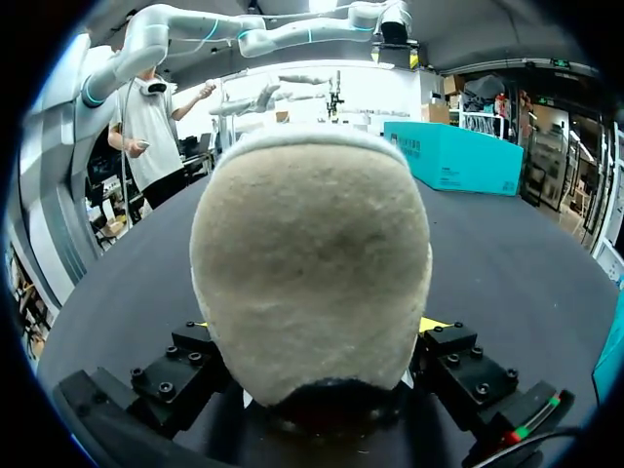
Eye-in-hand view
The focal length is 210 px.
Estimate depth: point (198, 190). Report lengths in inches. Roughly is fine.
18 in

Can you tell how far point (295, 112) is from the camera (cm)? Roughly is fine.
350 cm

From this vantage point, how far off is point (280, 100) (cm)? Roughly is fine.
196 cm

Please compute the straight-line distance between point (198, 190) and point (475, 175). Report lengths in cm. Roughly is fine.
68 cm

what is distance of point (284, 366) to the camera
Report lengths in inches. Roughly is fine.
2 in

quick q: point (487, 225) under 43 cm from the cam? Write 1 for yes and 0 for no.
1

